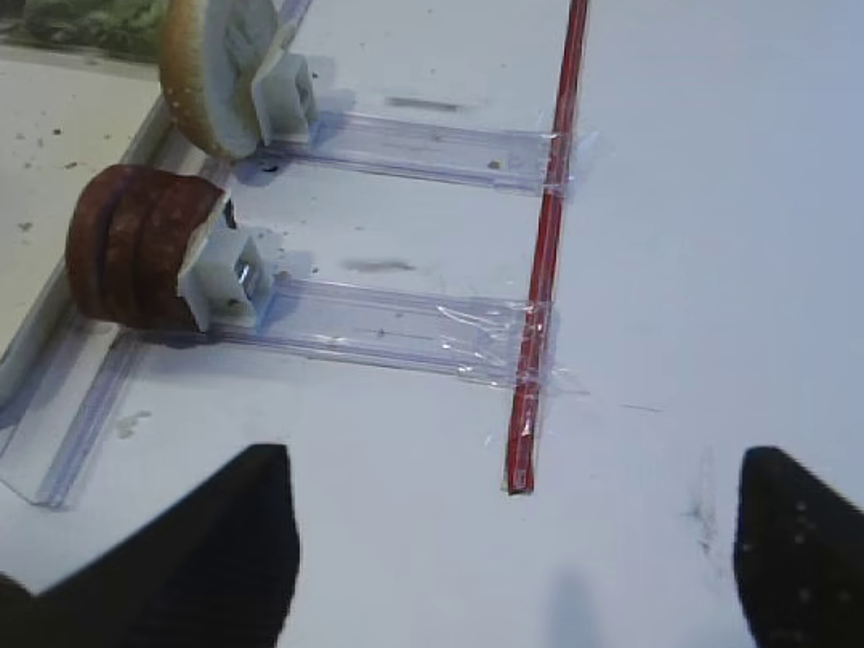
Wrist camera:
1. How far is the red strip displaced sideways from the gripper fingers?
1.8 centimetres to the right
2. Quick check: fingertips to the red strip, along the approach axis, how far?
26.6 centimetres
